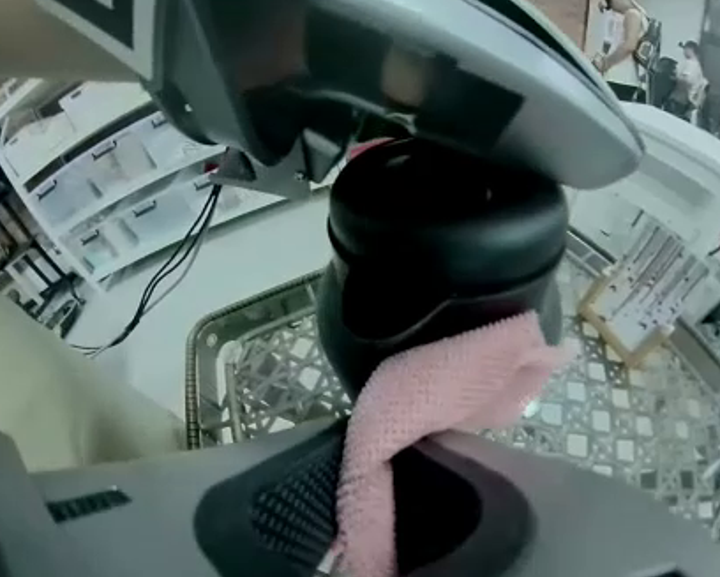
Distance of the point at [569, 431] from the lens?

It's 7.9 inches away.

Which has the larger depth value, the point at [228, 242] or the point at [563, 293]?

The point at [228, 242] is further.

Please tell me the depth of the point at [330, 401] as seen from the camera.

That's 10.5 inches.

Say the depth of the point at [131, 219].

54.4 inches.

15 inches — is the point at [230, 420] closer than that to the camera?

Yep

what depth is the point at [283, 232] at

67.5 inches from the camera.

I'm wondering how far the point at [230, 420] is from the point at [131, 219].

My estimate is 71.5 inches.

